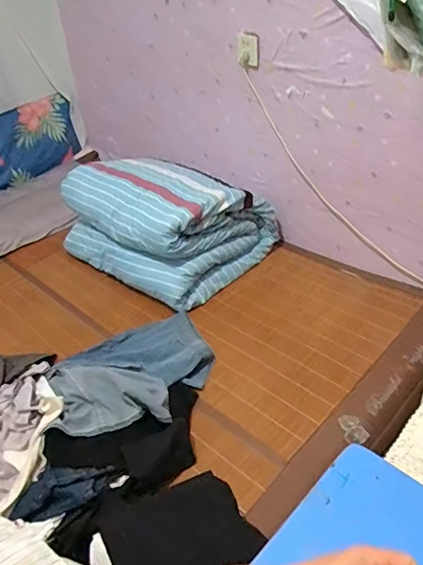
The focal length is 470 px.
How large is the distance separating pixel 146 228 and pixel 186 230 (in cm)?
13.9

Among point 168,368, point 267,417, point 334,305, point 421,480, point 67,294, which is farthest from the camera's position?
point 67,294

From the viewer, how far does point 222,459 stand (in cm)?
109.7

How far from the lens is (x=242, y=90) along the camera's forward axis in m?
1.654

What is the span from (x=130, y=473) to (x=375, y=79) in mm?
1191

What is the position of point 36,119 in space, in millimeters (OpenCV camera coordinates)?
(-866, -809, 2315)

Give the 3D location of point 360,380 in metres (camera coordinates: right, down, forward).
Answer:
(0.398, 0.261, 1.254)

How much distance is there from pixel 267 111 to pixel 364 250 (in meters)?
0.589

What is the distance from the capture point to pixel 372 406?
46.15 inches

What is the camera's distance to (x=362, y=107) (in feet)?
4.491

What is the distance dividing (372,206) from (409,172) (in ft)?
0.571

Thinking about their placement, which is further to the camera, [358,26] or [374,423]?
[358,26]

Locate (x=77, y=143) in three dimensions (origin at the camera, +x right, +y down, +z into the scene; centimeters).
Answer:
(-70.0, -72.6, 244.7)

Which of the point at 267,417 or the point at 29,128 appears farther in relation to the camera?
the point at 29,128

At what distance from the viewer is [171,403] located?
46.98 inches

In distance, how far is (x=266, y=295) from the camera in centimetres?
159.6

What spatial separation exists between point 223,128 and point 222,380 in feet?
3.262

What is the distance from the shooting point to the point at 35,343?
162.4 cm

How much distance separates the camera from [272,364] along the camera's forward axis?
134.0 centimetres

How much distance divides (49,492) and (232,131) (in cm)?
136.2

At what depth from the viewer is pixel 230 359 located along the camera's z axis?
135.1cm

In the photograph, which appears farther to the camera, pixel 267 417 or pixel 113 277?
pixel 113 277

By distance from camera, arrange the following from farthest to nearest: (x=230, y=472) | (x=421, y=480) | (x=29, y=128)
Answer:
(x=29, y=128)
(x=230, y=472)
(x=421, y=480)
